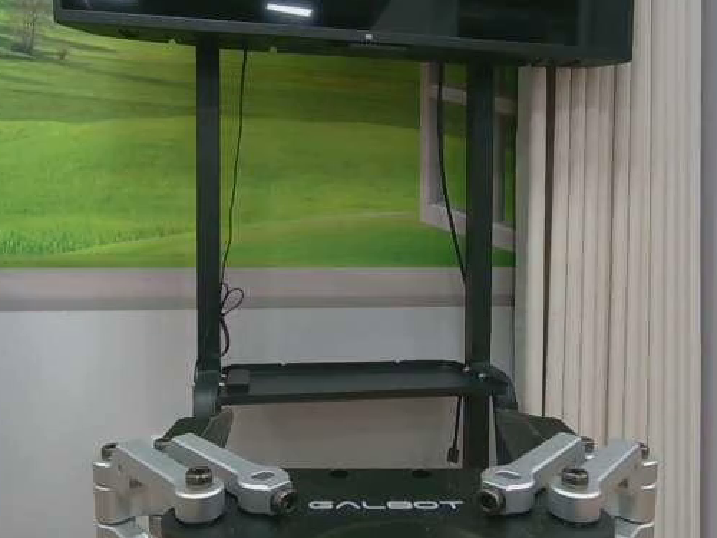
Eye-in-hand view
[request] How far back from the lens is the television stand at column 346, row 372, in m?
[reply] 1.027 metres or so.
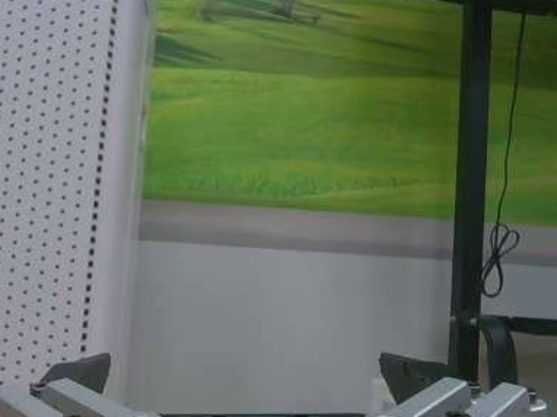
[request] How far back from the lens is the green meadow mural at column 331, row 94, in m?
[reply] 1.229 metres or so.
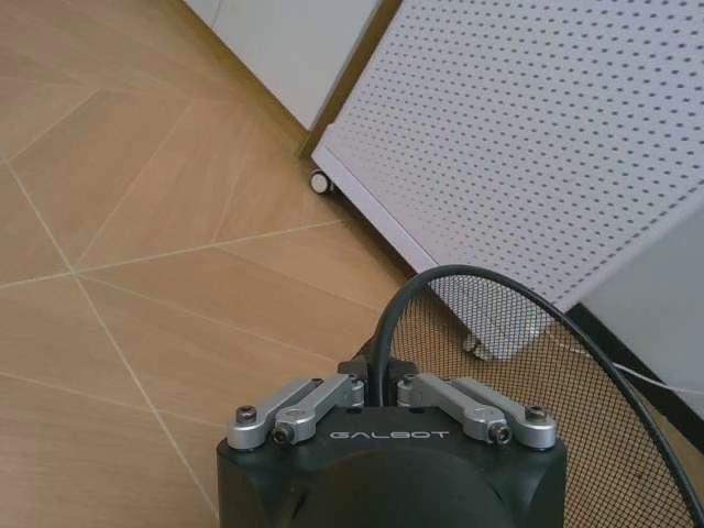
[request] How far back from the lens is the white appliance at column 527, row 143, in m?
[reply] 0.641 metres or so.
